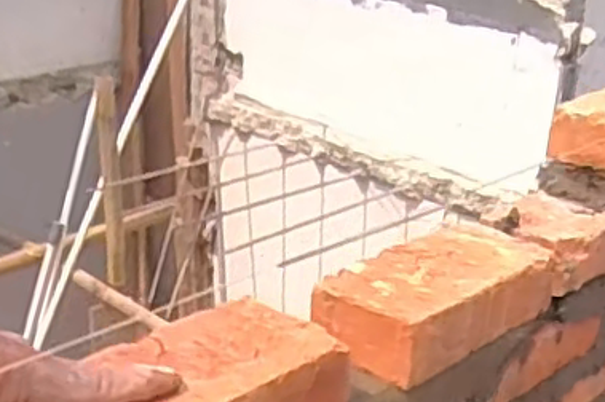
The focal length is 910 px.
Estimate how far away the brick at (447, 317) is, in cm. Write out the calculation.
Edges: (347, 347), (550, 252)
Real size ≈ 14.1 cm
Size in pixels = √((550 - 347)² + (347 - 252)²) = 224 px
Depth = focal length × real size / size in pixels = 910 × 14.1 / 224 = 57.3 cm
